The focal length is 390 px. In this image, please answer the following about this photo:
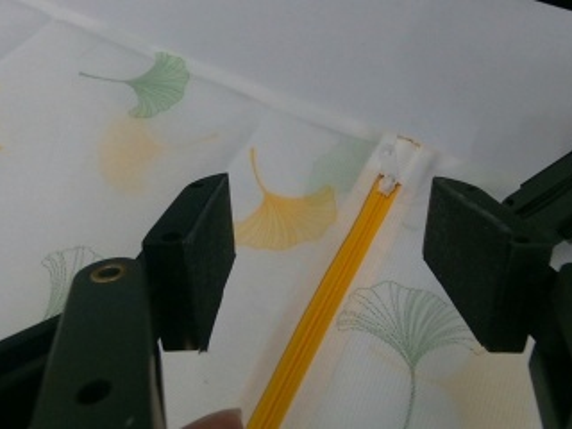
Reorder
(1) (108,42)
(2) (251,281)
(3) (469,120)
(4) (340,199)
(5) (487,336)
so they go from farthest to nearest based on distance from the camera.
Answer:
(1) (108,42), (3) (469,120), (4) (340,199), (2) (251,281), (5) (487,336)

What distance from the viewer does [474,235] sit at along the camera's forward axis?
0.272ft

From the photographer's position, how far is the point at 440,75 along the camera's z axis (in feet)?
0.788

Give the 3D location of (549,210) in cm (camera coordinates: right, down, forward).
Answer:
(10.4, -0.2, 14.7)

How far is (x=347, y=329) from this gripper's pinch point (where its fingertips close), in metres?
0.064

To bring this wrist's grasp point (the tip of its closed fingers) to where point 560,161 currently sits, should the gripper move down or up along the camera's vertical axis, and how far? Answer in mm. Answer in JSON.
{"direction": "up", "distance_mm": 24}

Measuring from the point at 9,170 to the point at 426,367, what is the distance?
21.2 cm

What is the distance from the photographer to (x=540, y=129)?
217 mm

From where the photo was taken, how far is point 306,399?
0.466 feet

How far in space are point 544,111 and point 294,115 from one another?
0.151m

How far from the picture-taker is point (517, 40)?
0.859 ft

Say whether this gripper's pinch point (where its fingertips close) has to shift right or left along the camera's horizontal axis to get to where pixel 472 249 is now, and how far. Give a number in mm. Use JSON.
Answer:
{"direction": "right", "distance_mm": 26}

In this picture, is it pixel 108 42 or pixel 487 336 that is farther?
pixel 108 42

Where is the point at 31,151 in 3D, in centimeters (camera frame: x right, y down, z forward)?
(-12.9, -3.2, 20.2)

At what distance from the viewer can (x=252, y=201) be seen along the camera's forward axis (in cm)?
18.7

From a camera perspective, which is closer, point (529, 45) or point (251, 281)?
point (251, 281)

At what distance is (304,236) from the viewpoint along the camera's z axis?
177mm

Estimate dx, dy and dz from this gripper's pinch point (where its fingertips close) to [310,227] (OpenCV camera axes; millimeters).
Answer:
(-4, 4, 69)

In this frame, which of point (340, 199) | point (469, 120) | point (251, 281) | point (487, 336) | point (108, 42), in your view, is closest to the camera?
point (487, 336)

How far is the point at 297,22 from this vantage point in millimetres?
267

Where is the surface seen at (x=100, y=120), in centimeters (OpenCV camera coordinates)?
(-9.9, -5.1, 21.3)

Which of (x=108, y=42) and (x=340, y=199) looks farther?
(x=108, y=42)

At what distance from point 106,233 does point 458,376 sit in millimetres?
160

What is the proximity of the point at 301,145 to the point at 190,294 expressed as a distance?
0.465 ft

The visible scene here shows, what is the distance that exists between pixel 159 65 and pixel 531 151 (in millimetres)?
222

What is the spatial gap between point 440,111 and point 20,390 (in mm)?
226

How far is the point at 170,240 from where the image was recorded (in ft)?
0.257
